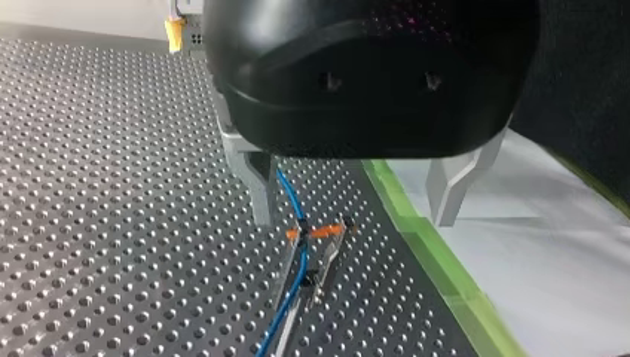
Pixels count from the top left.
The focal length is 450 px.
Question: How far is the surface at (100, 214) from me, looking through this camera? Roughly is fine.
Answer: 42 cm

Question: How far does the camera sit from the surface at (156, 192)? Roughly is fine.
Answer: 46 cm

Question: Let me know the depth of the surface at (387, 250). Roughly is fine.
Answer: 48 cm

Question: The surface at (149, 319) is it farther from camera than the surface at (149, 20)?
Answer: no

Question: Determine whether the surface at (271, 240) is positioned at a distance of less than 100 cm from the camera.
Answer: yes

